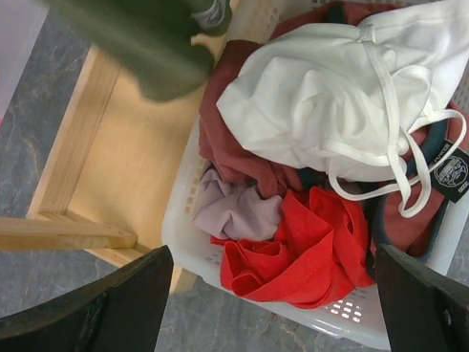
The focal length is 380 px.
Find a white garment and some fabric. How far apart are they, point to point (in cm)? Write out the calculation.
White garment: at (331, 97), depth ≈ 26.6 cm
Fabric: at (234, 211), depth ≈ 34.7 cm
Difference in the image plane ≈ 11.4 cm
Depth difference = 34.7 - 26.6 = 8.1 cm
Straight-line distance = √(difference in the image plane² + depth difference²) = √(11.4² + 8.1²) = 14.0 cm
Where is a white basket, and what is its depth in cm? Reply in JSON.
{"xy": [272, 0], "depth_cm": 40.5}
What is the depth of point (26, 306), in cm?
54.1
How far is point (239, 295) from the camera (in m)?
0.303
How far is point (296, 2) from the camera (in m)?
0.422
